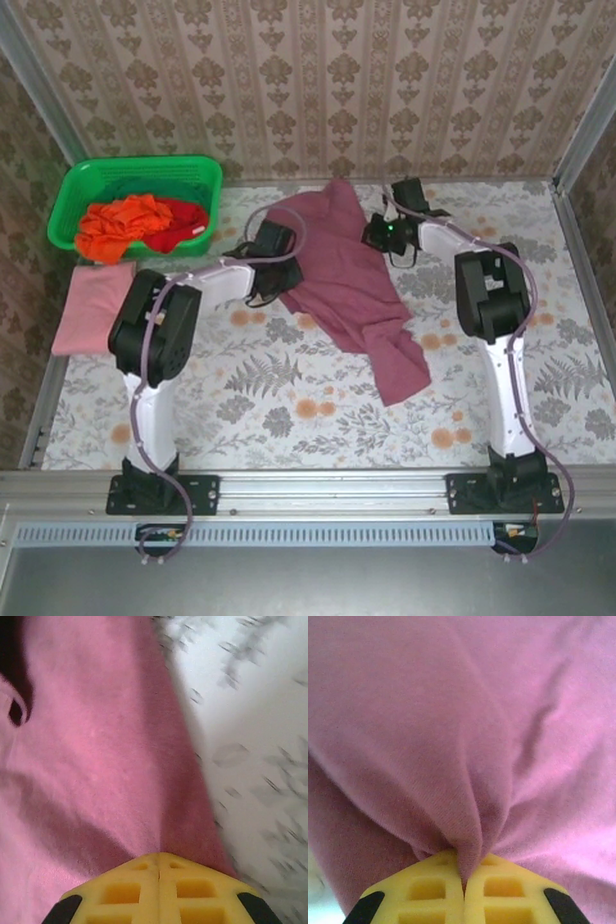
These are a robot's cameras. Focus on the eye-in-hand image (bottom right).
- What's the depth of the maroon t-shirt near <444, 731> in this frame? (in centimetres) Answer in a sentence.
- It's 9.7 centimeters away.
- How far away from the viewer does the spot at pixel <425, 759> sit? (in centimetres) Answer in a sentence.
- It's 9.3 centimeters away.
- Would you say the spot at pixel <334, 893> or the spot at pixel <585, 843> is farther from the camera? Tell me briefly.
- The spot at pixel <585, 843>, I'd say.
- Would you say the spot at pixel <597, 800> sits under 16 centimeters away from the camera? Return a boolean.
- true
